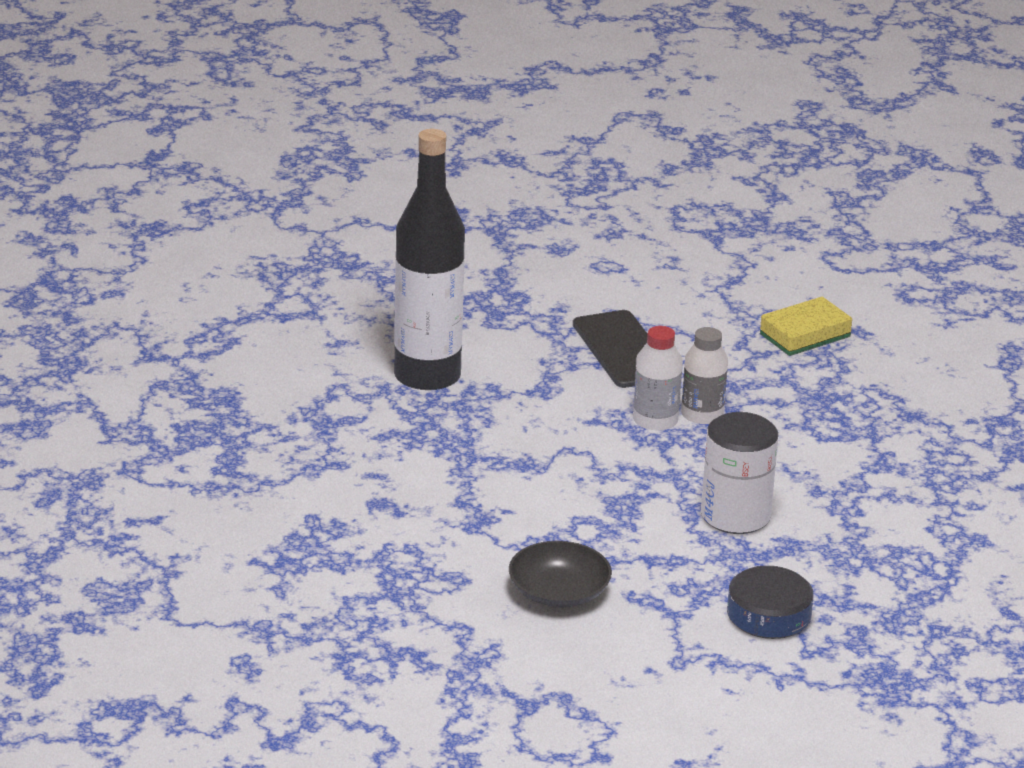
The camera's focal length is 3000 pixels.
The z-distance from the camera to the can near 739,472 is 3.1 metres.
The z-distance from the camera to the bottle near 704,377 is 3.3 metres.
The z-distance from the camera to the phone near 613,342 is 3.4 metres.
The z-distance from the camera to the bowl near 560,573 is 3.1 metres.
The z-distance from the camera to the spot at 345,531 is 3.1 metres.
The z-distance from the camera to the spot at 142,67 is 4.0 metres.
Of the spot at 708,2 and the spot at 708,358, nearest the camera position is the spot at 708,358.
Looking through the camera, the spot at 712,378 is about 3.3 metres away.
